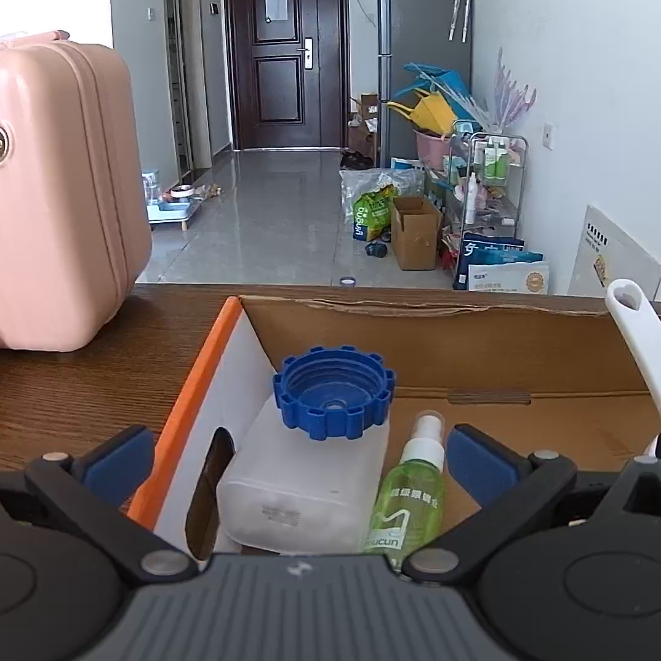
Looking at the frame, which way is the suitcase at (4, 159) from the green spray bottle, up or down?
Up.
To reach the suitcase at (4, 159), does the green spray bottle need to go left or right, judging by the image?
Left.
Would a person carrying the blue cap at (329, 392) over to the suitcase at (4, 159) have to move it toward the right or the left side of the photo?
Left.
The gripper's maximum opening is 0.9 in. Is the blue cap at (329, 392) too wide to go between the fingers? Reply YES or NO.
YES.
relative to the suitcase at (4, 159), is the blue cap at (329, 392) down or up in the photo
Down.
